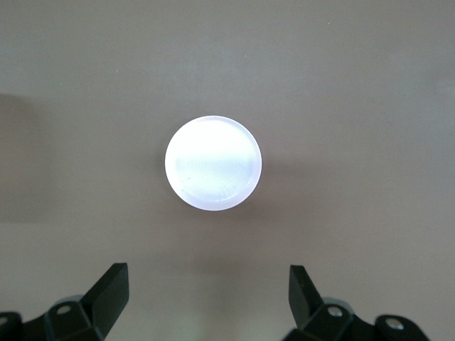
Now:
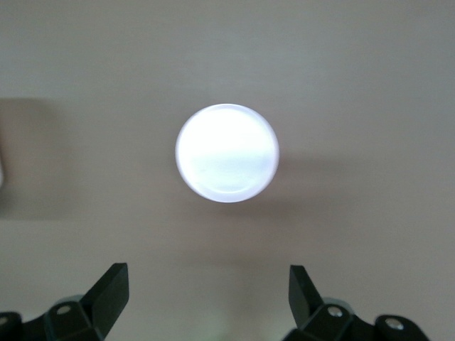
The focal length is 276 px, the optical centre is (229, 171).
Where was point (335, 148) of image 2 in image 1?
[313, 163]
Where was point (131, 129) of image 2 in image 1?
[119, 134]
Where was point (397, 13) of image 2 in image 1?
[372, 46]
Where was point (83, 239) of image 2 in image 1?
[60, 242]
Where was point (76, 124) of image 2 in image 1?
[61, 126]
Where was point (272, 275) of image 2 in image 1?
[250, 280]
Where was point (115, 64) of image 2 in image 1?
[107, 69]
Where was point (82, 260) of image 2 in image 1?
[58, 264]
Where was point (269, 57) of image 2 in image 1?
[258, 75]
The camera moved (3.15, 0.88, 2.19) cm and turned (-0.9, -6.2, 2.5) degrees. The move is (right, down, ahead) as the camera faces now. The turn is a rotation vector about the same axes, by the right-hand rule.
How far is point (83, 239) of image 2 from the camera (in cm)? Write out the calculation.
In image 1: (60, 242)
Lens distortion: small
With the camera's turn undone = (60, 242) rotated by (0.9, 6.2, -2.5) degrees = (102, 240)
Disparity in x = 102 - 83 = 19 px
Pixels from centre = 102 - 229 = -127 px
Depth = (focal length * move right - pixels from centre * move ahead) / disparity = (276 * 3.15 - (-127) * 2.19) / 19 = (869.4 - (-278.13)) / 19 = 1147.53 / 19 = 60.4 cm
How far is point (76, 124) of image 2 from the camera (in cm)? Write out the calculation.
In image 1: (61, 126)
Lens distortion: small
With the camera's turn undone = (61, 126) rotated by (0.9, 6.2, -2.5) degrees = (97, 131)
Disparity in x = 97 - 76 = 21 px
Pixels from centre = 97 - 229 = -132 px
Depth = (focal length * move right - pixels from centre * move ahead) / disparity = (276 * 3.15 - (-132) * 2.19) / 21 = (869.4 - (-289.08)) / 21 = 1158.48 / 21 = 55.2 cm
